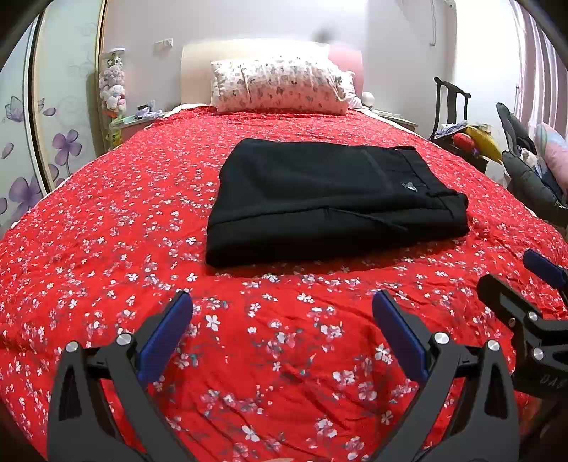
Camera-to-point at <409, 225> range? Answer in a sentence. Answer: The camera sees the point at <409, 225> at a depth of 181 mm.
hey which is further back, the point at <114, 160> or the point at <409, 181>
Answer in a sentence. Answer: Seen from the camera, of the point at <114, 160> and the point at <409, 181> the further one is the point at <114, 160>.
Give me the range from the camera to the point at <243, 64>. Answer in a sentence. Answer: The picture puts the point at <243, 64> at a depth of 905 mm.
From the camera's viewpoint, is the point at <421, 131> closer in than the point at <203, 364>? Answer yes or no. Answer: no
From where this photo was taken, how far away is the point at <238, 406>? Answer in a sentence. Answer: As far as I can tell, the point at <238, 406> is 79 mm from the camera.
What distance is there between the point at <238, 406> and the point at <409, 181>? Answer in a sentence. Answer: Going straight from the point at <238, 406> to the point at <409, 181> covers 305 mm.
